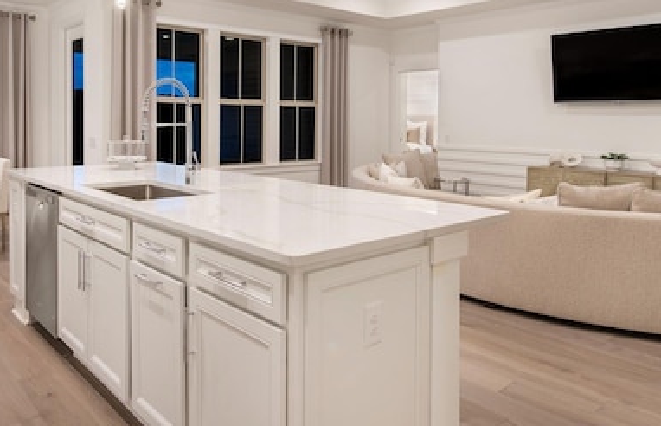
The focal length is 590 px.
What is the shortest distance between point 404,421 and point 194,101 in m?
5.75

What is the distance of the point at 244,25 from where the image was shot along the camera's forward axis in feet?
23.9

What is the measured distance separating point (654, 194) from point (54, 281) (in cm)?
346

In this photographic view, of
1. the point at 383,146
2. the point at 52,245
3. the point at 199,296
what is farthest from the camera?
the point at 383,146

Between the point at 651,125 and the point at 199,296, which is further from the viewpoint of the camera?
the point at 651,125

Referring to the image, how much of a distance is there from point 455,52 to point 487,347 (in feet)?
18.8

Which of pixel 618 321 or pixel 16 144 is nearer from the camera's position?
pixel 618 321

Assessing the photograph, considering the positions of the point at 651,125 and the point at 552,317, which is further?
the point at 651,125

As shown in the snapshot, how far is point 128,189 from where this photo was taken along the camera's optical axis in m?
3.14

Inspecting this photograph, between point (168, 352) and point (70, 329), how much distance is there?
112 centimetres

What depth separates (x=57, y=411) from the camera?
8.12 ft

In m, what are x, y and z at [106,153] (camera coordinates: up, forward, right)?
(0.64, 6.08, -2.43)

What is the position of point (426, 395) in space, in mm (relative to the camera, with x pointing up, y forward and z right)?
(-584, 2008, 297)

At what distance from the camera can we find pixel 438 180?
8.34 meters

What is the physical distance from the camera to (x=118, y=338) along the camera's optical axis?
7.76ft

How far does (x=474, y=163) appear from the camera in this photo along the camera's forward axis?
27.3ft

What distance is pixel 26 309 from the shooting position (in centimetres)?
344

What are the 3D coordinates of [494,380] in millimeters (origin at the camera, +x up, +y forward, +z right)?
(-797, 3048, 768)

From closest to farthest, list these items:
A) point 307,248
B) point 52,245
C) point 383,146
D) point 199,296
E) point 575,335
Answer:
point 307,248 < point 199,296 < point 52,245 < point 575,335 < point 383,146

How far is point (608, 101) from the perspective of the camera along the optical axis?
705 cm

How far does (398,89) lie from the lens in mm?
9194

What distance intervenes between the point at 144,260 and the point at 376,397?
3.15 feet

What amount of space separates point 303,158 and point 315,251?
705 centimetres
